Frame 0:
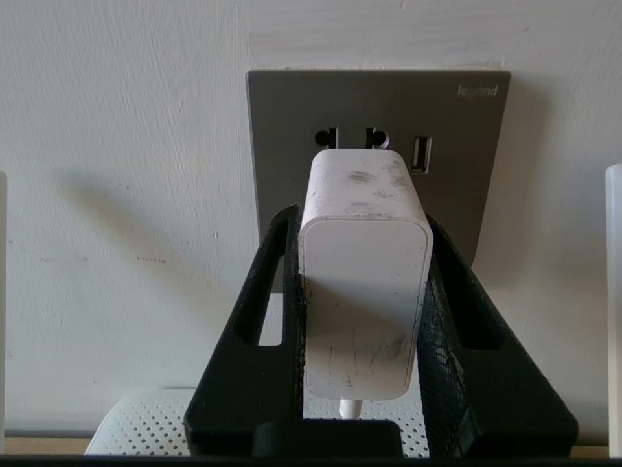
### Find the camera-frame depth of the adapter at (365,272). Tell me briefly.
It's about 9 cm away.

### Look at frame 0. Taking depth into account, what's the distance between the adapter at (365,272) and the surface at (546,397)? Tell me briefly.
The distance is about 4 cm.

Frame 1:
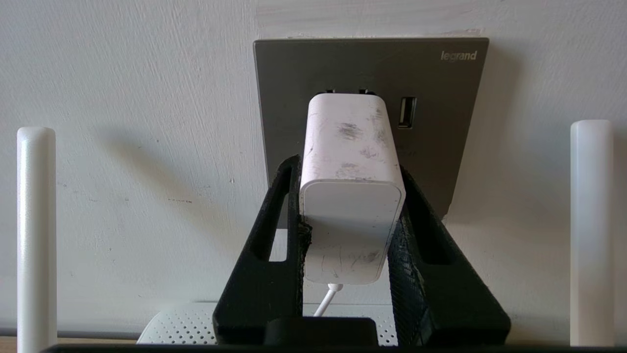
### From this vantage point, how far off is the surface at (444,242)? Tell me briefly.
It's about 8 cm away.

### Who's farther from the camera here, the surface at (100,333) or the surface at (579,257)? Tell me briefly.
That's the surface at (100,333).

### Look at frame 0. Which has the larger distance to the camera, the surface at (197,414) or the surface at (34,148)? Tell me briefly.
The surface at (34,148) is deeper.

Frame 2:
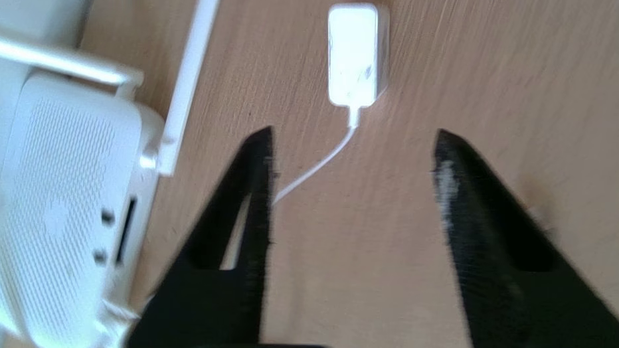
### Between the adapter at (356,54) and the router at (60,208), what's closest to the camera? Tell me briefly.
the adapter

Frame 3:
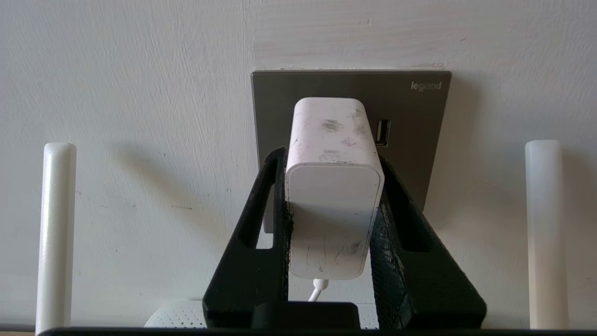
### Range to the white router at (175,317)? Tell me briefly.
Close to 19 cm.

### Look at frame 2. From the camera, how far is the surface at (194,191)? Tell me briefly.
It's roughly 32 cm from the lens.

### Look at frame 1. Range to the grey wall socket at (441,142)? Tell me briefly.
Depth: 13 cm.

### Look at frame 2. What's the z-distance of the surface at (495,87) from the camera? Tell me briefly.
The surface at (495,87) sits about 25 cm away.

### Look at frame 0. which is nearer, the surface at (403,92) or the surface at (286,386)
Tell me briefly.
The surface at (286,386) is the nearer one.

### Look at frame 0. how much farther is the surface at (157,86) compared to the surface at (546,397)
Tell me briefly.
The surface at (157,86) is farther by 8 cm.

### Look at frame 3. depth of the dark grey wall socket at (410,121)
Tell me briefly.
Depth: 13 cm.

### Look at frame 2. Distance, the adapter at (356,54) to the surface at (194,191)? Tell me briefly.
16 cm

